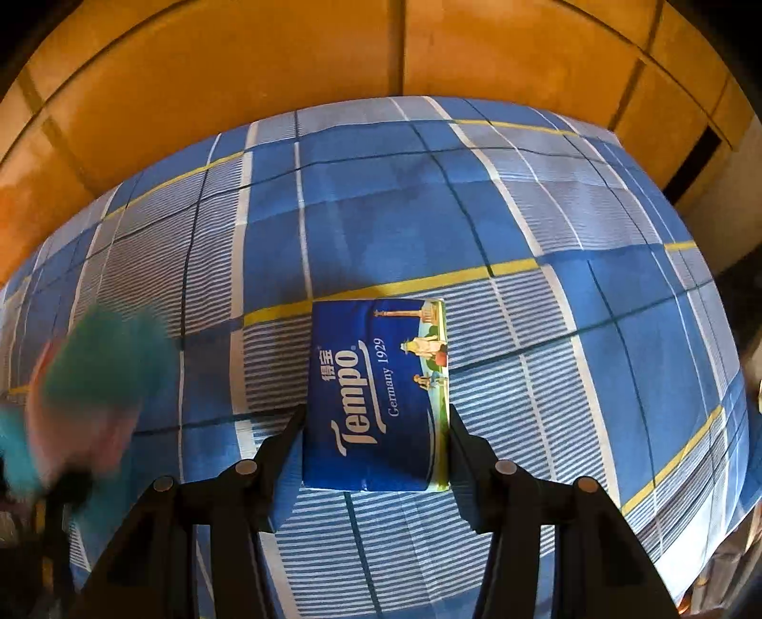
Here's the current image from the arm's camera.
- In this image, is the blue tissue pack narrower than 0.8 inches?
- no
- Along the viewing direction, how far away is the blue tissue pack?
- The camera is 3.7 inches from the blue tissue pack.
